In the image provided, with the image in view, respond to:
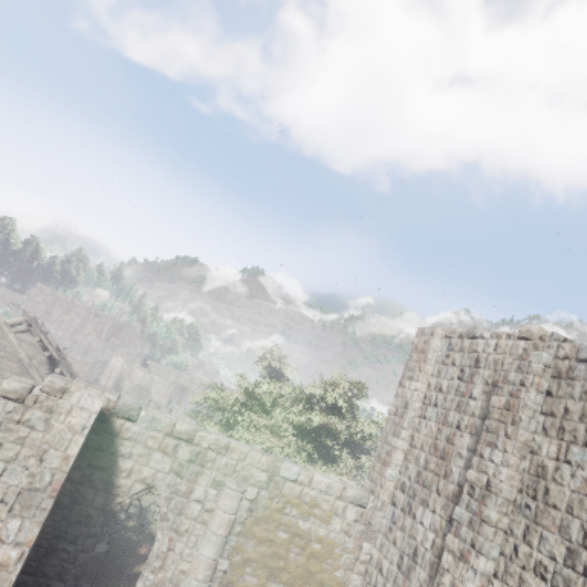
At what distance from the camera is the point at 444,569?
465 inches

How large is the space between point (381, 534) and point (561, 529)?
678cm

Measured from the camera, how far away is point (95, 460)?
1355cm

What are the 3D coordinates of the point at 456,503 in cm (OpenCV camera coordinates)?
(438, 563, 1284)

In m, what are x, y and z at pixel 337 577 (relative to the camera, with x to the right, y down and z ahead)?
(1.42, 8.89, 15.28)

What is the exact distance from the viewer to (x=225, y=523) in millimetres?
13883

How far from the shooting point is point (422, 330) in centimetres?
1747

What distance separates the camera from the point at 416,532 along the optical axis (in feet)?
45.5

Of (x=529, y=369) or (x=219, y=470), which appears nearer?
(x=529, y=369)

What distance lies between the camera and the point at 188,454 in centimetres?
1425

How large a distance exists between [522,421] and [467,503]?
8.22 ft

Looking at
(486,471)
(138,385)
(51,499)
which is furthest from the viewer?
(138,385)

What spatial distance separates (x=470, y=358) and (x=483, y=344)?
25.3 inches

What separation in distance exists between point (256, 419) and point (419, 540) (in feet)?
32.6

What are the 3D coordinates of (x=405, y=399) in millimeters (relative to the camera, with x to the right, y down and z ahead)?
(3918, 3696, 16642)

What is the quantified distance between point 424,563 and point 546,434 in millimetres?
5008

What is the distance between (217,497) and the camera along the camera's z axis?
14.2 meters

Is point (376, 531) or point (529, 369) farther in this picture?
point (376, 531)

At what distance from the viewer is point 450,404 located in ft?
48.7

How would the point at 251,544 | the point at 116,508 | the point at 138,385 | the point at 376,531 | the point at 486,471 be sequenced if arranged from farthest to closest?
1. the point at 138,385
2. the point at 376,531
3. the point at 251,544
4. the point at 116,508
5. the point at 486,471

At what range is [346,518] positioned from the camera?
15.5 m

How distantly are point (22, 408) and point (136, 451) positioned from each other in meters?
3.12
